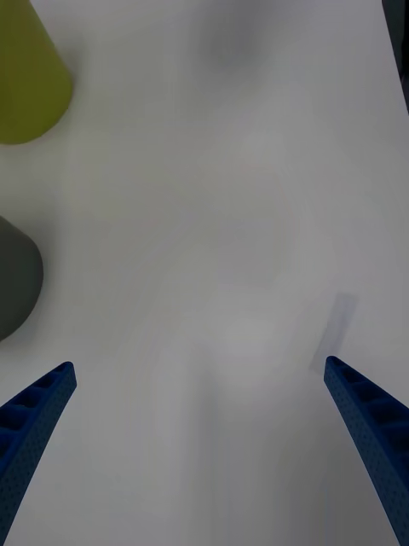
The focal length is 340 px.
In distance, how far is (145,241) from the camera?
402 mm

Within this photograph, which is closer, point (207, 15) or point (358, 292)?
point (358, 292)

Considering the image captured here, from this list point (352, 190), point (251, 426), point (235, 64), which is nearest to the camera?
point (251, 426)

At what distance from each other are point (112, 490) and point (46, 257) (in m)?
0.276

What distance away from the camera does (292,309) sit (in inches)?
13.44

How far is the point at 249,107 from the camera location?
435 mm

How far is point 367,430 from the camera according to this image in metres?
0.107

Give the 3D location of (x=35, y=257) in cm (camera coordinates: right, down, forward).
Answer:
(-20.5, -2.1, 40.7)

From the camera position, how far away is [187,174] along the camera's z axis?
42.0 centimetres

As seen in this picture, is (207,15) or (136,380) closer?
(136,380)

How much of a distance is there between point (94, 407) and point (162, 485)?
10.3cm

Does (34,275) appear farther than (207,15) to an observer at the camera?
No

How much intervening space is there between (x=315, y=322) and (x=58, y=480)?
0.992 ft

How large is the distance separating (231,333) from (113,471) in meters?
0.177

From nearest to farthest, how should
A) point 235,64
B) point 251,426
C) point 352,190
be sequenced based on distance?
point 251,426, point 352,190, point 235,64

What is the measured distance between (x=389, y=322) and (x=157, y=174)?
314mm

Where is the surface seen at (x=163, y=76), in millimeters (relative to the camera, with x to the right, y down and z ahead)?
(-58, -285, 477)

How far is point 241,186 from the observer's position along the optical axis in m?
0.399

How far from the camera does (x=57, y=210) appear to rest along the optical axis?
443 mm

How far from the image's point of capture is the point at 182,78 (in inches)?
18.50

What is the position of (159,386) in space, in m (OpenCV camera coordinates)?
(-0.045, 0.114, 0.343)

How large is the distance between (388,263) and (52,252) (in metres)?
0.388

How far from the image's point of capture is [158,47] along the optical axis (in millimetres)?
495
